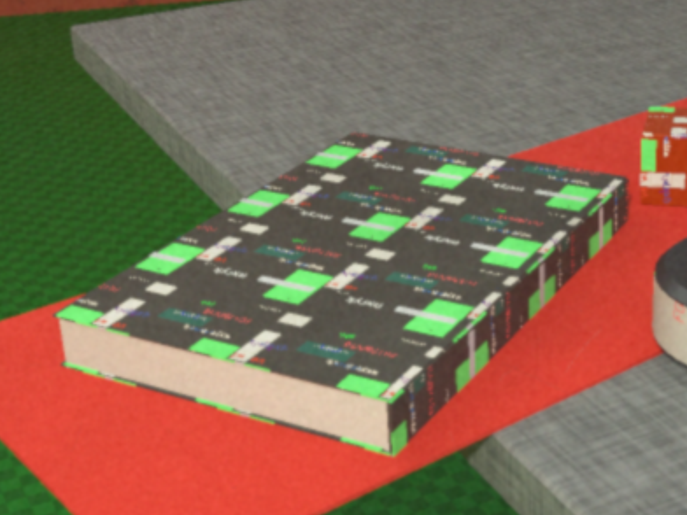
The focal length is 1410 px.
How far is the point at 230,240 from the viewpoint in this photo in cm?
64.4

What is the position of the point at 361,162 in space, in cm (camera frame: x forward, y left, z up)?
(72.2, -0.9, 4.9)

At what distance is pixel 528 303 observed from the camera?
0.602 m

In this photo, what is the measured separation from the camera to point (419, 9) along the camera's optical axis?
3.532 feet

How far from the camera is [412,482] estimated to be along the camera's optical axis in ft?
5.335

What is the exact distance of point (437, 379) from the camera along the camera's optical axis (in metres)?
0.538

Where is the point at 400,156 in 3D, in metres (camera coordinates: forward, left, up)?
(0.726, -0.029, 0.052)

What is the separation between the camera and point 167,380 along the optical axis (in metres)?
0.570

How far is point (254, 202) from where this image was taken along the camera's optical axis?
683 mm

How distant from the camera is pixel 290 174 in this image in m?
0.713

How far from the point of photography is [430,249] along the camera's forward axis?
0.622 meters
